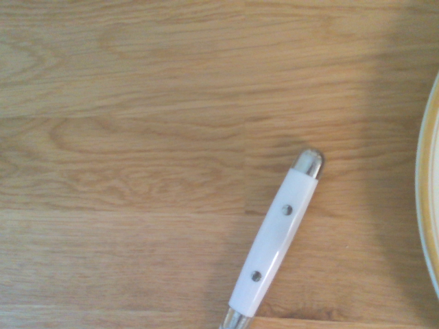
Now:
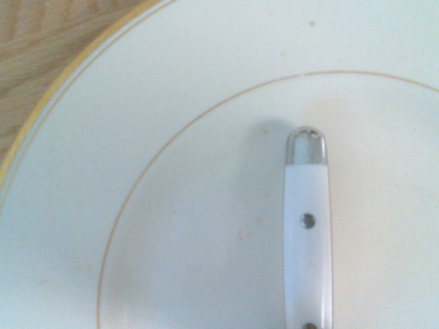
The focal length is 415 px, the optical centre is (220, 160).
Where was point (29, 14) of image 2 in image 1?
out of view
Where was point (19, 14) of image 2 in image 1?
out of view
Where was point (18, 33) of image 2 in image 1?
out of view
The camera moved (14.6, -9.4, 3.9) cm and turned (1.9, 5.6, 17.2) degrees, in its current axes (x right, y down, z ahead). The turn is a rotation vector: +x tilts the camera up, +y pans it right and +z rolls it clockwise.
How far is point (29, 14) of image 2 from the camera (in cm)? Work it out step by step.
Same point in image 1: out of view, so can't triangulate
Estimated depth ≈ 16.4 cm
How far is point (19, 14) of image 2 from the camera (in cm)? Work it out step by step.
Same point in image 1: out of view, so can't triangulate
Estimated depth ≈ 16.4 cm
